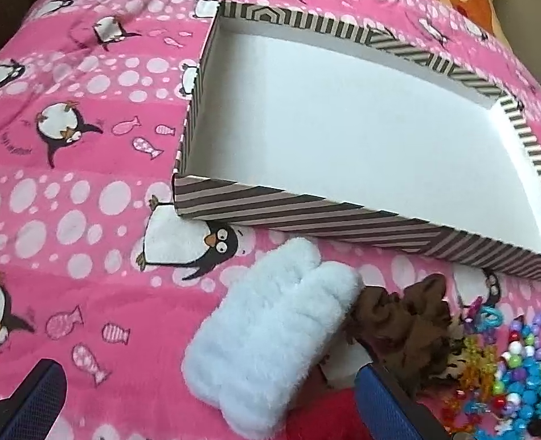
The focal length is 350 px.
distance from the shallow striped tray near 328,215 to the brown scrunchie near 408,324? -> About 6.7 centimetres, straight-line.
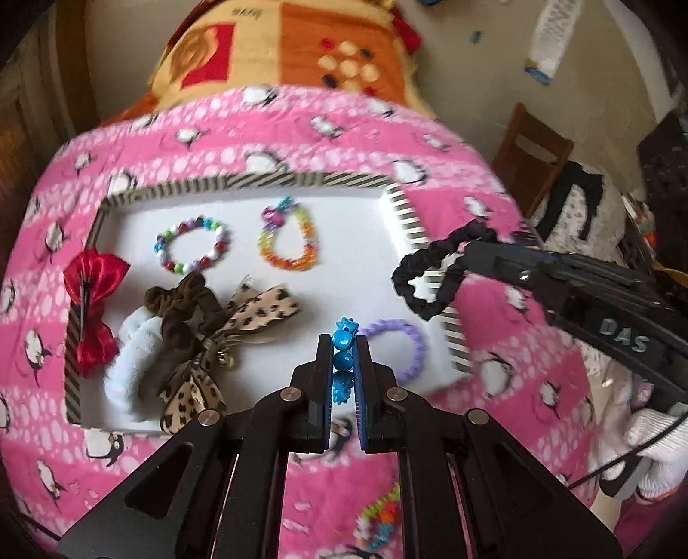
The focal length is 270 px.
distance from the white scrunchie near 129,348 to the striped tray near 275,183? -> About 20.5 centimetres, straight-line.
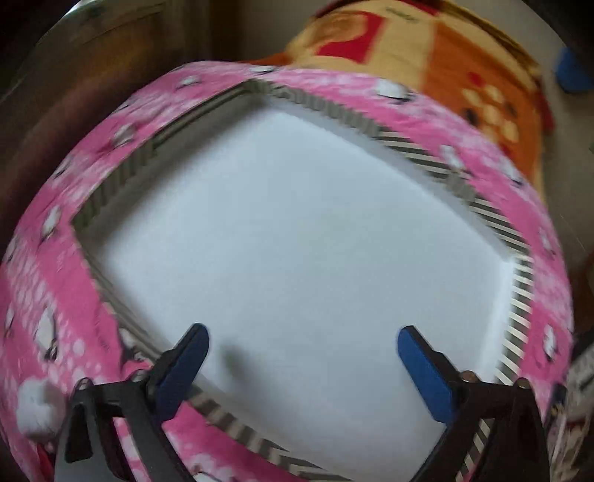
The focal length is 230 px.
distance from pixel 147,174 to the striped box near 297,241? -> About 15.6 centimetres, straight-line.
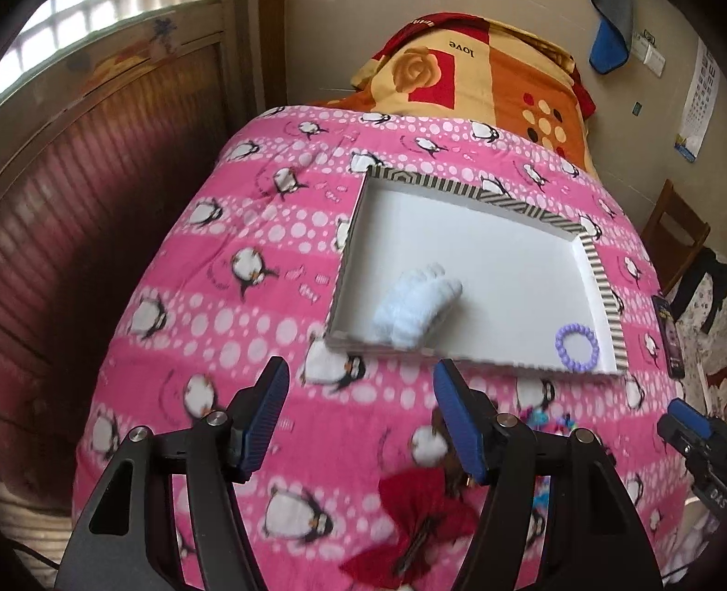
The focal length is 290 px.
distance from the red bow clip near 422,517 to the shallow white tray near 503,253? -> About 29.1 centimetres, straight-line.
